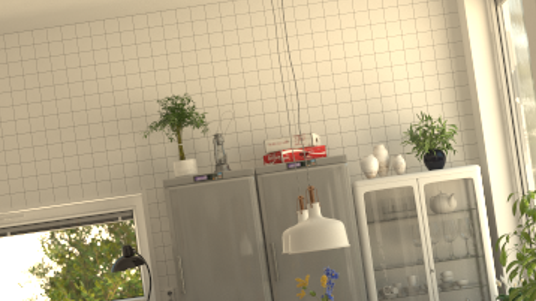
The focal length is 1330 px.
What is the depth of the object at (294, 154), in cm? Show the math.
Endpoints: (263, 159), (326, 152)
Actual size ≈ 40.6 cm
Apparent size = √((326 - 263)² + (159 - 152)²) = 63 px
Distance = focal length × actual size / apparent size = 1330 × 40.6 / 63 = 857.1 cm
